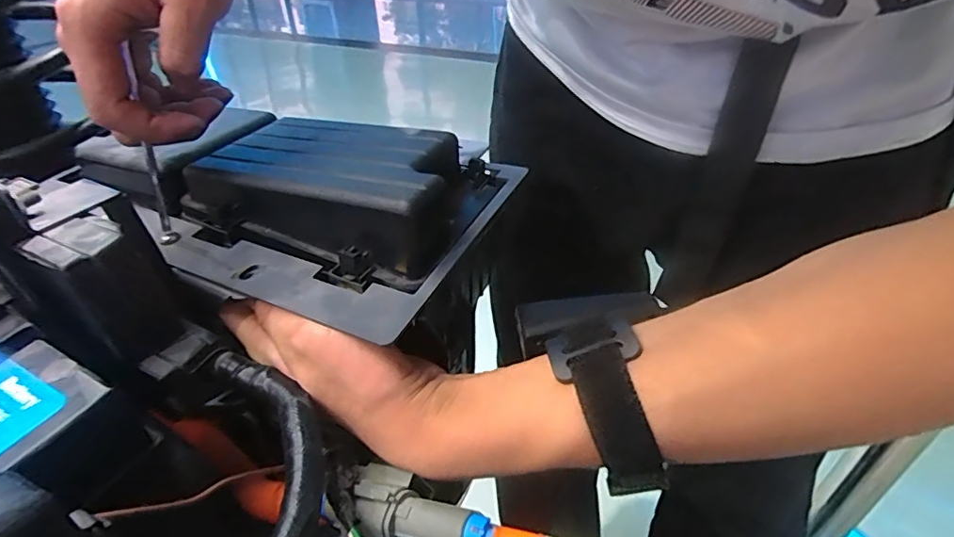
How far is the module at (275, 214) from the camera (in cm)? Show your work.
Opposite edges: (89, 138), (461, 267)
True span ≈ 22.5 cm
Span in the image = √((461 - 89)² + (267 - 138)²) = 394 px
Focal length ≈ 520 px
Depth = focal length · true span / span in the image = 520 · 22.5 / 394 = 29.7 cm
